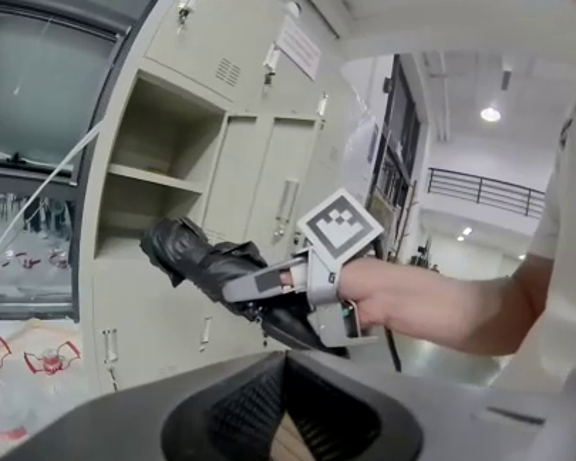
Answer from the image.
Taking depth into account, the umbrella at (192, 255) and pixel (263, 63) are 0.624 metres apart.
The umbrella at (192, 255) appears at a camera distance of 0.264 metres.
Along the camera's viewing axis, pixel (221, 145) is 0.539 metres out.
